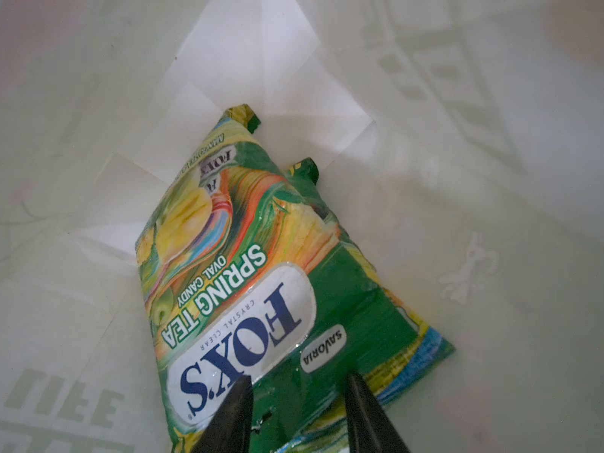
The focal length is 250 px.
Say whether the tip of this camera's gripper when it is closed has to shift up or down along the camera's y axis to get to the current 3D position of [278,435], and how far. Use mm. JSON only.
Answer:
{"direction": "down", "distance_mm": 22}

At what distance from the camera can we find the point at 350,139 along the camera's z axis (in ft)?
0.57

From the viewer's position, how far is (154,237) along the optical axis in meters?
0.15

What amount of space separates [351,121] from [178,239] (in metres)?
0.13

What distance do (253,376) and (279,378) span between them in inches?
0.48

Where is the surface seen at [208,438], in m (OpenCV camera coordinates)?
(-0.024, 0.051, 0.062)

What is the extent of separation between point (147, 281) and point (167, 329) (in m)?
0.03

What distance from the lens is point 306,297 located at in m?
0.10

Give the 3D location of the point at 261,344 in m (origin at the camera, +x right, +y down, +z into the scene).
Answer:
(-0.017, 0.048, 0.106)

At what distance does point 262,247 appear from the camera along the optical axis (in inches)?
4.47

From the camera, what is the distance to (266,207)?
0.12 metres

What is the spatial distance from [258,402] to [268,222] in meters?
0.07

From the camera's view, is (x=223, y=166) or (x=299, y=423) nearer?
(x=299, y=423)

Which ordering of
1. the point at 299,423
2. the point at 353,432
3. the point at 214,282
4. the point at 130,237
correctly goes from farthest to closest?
the point at 130,237 → the point at 214,282 → the point at 299,423 → the point at 353,432

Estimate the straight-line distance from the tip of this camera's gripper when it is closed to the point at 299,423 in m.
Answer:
0.02

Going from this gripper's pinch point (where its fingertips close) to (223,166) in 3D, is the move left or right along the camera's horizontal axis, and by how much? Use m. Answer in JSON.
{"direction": "left", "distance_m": 0.039}

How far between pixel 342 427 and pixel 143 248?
5.62 inches

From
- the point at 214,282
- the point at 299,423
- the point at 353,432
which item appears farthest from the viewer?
the point at 214,282

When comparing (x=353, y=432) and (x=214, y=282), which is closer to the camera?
(x=353, y=432)

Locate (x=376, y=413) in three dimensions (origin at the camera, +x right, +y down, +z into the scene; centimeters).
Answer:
(2.1, 5.0, 6.9)

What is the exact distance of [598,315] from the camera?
0.380 feet

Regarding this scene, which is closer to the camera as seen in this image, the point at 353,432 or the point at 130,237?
the point at 353,432

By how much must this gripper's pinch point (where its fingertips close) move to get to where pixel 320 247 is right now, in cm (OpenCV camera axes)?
(1.1, -4.8, 1.7)

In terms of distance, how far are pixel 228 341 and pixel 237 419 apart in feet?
0.15

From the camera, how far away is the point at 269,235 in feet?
0.37

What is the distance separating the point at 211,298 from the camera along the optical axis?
0.389 feet

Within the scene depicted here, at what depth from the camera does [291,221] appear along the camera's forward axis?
0.11m
